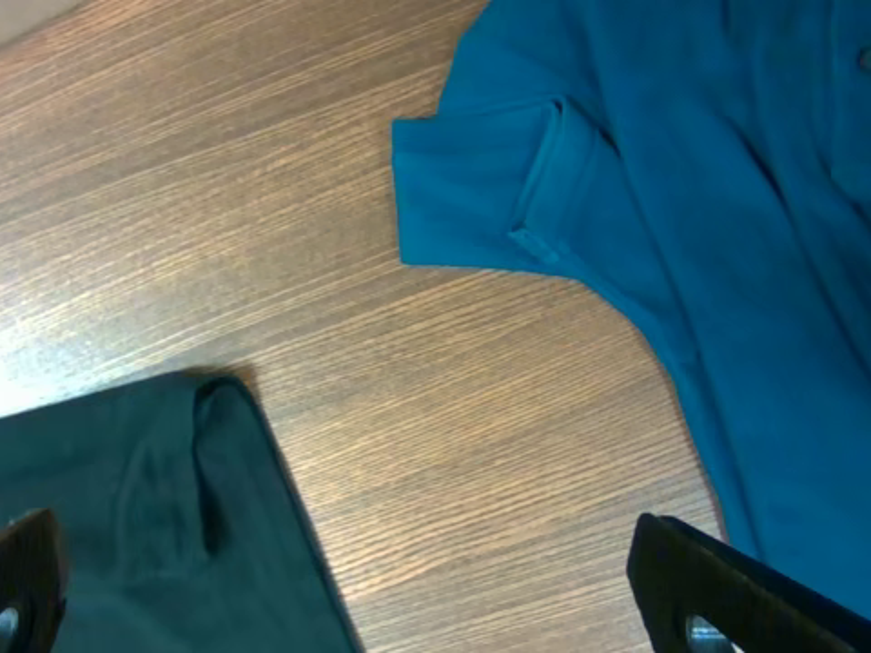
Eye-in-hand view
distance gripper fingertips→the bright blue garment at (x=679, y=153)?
roughly 28.9 cm
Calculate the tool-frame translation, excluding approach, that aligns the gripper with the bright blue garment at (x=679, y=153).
right: 16.1 cm, then up: 2.7 cm
